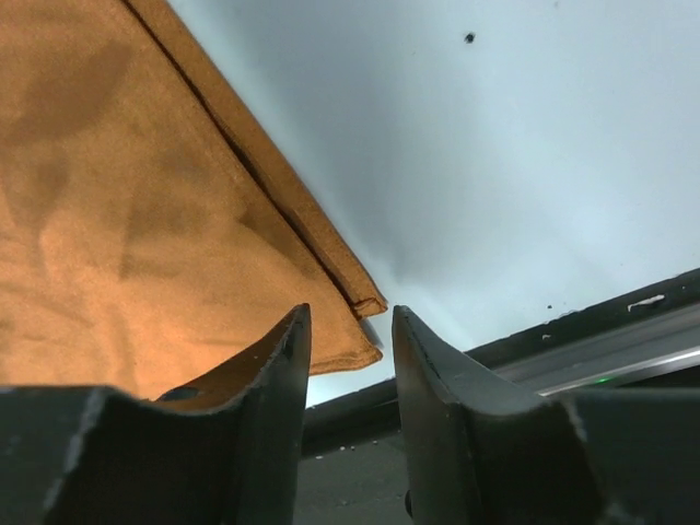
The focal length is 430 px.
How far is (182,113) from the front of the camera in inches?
5.28

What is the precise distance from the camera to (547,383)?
0.20 meters

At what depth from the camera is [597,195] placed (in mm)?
131

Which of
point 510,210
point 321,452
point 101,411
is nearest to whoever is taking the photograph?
point 101,411

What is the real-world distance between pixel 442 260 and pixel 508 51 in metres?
0.07

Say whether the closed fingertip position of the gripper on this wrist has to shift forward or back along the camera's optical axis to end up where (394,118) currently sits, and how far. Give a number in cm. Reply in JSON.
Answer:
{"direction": "back", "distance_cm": 2.5}

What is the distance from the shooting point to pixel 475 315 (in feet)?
0.56

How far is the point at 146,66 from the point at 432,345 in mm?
116

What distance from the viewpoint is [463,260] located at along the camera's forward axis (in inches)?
6.11

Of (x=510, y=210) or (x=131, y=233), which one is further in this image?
(x=131, y=233)

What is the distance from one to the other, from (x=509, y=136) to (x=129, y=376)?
0.23 meters

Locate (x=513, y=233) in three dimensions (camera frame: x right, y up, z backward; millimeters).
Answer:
(55, 10, -144)

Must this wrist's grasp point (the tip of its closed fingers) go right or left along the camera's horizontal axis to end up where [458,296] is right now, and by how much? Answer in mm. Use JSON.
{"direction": "right", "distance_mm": 43}

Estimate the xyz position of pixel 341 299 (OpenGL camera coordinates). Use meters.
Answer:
(-0.005, -0.015, -0.178)

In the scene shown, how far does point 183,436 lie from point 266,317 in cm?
14.6

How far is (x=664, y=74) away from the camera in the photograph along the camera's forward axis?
10.7 centimetres

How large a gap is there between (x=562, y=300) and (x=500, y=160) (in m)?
0.07

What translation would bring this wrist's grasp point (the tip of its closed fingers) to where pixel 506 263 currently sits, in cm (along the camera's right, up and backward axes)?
(5.7, 1.6, -0.3)

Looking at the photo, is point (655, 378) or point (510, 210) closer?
point (510, 210)

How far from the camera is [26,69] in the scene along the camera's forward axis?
0.438 ft

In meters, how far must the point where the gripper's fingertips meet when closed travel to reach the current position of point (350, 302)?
0.03

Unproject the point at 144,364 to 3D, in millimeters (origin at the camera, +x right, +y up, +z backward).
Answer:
(-115, -57, -234)

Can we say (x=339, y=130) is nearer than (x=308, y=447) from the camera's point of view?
Yes

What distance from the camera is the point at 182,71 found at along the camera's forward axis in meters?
0.13

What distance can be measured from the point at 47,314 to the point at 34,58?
13.6 cm

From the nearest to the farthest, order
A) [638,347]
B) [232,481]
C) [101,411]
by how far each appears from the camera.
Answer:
[101,411] → [232,481] → [638,347]

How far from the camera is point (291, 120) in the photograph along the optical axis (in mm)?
130
